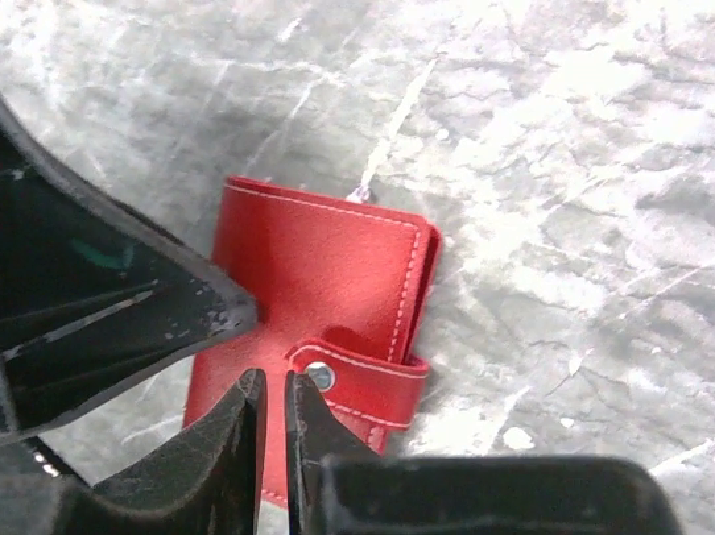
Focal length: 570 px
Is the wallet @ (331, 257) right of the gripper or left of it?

Right, no doubt.

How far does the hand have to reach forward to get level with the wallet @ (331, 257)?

About 4.6 cm.

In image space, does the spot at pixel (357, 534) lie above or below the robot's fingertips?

The spot at pixel (357, 534) appears below the robot's fingertips in the picture.

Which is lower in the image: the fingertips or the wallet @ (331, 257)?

The fingertips are lower in the image.

